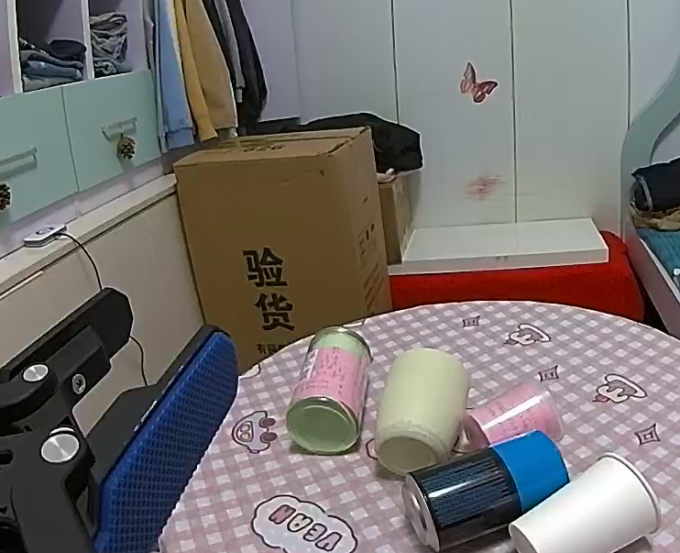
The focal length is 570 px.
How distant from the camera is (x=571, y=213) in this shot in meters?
1.852

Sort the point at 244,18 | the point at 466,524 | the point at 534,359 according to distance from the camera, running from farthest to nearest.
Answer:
1. the point at 244,18
2. the point at 534,359
3. the point at 466,524

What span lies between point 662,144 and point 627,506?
1718 mm

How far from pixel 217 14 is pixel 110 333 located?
165.7 centimetres

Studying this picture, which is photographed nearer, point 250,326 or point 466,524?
point 466,524

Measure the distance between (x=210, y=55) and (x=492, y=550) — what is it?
1464mm

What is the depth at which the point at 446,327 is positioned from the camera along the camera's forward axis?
0.710 metres

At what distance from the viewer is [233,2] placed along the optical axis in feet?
5.458

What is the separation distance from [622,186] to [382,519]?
5.594ft

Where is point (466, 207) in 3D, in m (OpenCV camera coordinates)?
(0.439, -0.238, 1.933)

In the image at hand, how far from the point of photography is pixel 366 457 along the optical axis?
513 millimetres

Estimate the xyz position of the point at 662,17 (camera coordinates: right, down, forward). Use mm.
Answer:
(1044, -835, 1498)

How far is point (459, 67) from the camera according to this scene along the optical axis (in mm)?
1748

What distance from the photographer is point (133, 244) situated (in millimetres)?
1242

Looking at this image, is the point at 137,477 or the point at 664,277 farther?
the point at 664,277

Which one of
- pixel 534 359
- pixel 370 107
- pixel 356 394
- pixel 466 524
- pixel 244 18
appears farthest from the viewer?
pixel 370 107

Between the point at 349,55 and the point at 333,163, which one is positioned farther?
the point at 349,55

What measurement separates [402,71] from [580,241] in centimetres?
81.3

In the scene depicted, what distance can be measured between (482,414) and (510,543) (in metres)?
0.115

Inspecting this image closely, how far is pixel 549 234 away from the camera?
5.752 feet

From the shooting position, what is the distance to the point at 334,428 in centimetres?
50.9

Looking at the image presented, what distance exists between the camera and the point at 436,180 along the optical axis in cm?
191.8

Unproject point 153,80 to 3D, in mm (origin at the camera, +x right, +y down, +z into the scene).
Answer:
(-526, -501, 1420)
